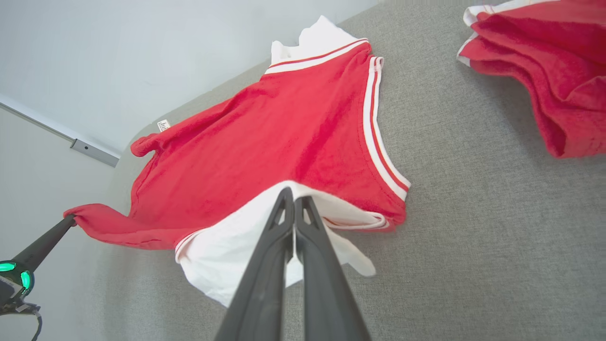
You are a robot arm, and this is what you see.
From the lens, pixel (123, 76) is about 653 mm away.
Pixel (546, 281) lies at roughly 133 mm from the camera.
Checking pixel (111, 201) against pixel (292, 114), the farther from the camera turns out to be pixel (111, 201).
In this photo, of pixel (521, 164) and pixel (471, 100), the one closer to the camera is pixel (521, 164).
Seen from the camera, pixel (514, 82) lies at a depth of 180 mm.
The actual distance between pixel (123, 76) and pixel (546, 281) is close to 908 mm.
